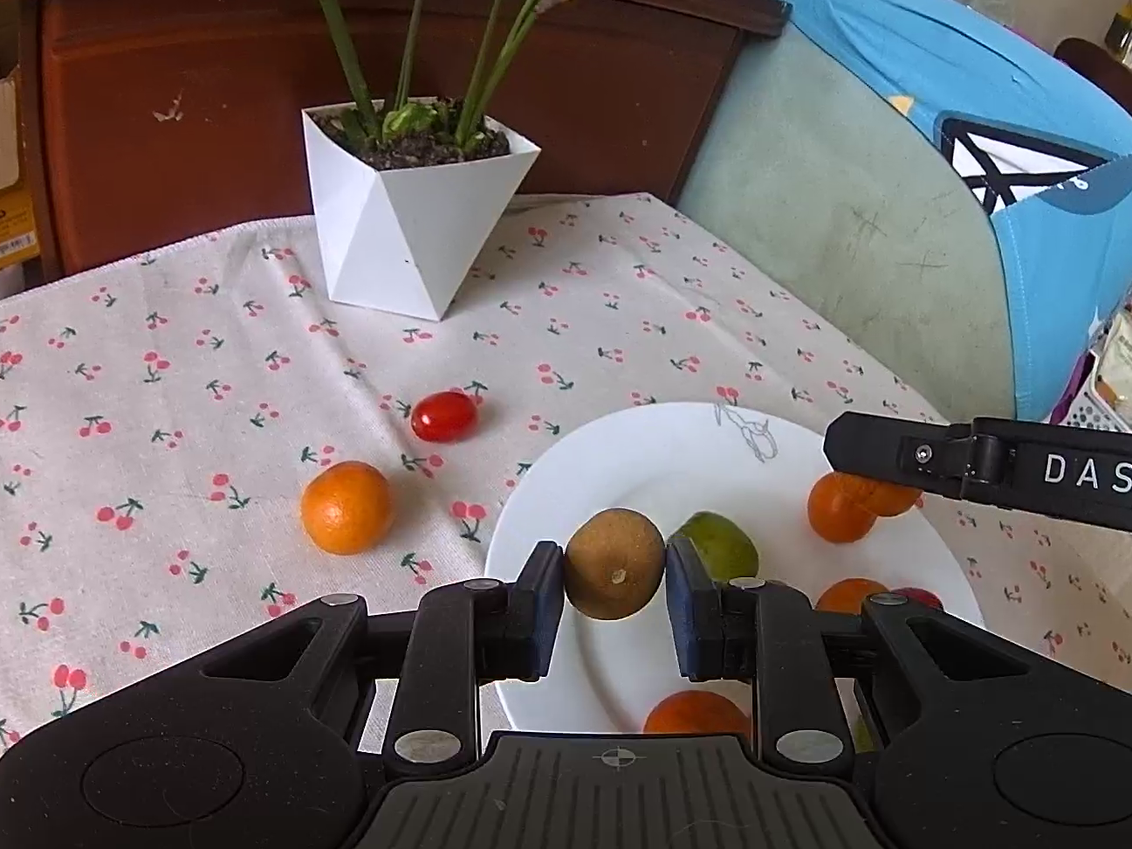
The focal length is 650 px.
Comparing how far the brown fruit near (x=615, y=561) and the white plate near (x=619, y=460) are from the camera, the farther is the white plate.
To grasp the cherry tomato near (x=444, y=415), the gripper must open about 2.8 centimeters.
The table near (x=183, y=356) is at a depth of 23.3 centimeters.
